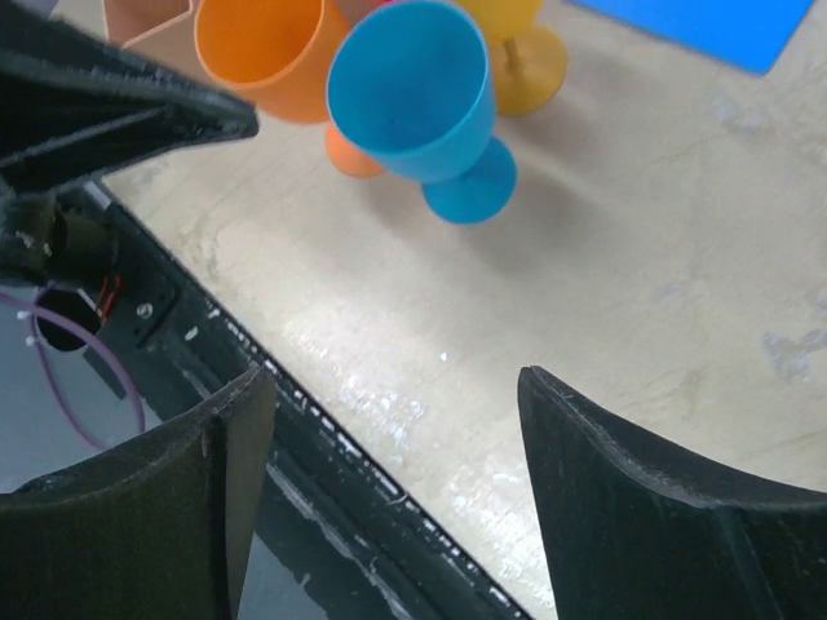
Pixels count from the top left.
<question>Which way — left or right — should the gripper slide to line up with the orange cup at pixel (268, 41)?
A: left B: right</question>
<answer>A: left</answer>
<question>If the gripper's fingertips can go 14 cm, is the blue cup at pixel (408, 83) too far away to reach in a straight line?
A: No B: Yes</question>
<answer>B: Yes</answer>
